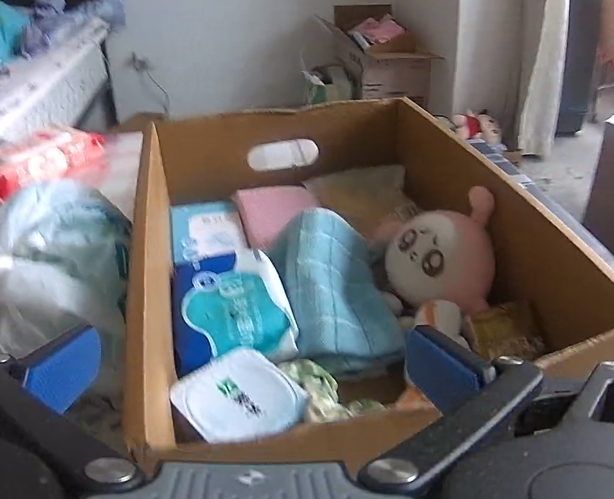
Report the depth value at point (183,236). Report lengths in cm. Roughly is fine. Say it as you would aloud.
Forty-seven centimetres.
Determine the additional camera distance of point (180,170) over point (545,293). Report lengths in cm. Roughly is fine. Say it as you would aloud.
Eighteen centimetres.
Work out which of point (595,35) and point (74,89) is closer to the camera.
Point (74,89).
Based on this photo, what's the distance between point (74,89) and point (180,170), in cm? Roughly is fine. Say it as you would aloud.
One hundred fourteen centimetres.
What depth does the camera see point (591,92) at, in cm? Roughly is fine. Say it as you would aloud.
One hundred eighty-seven centimetres.
Based on this photo, what's the distance between point (595,35) and point (591,92), in cm? Roughly is fine. Say it as you would aloud.
Thirty centimetres.
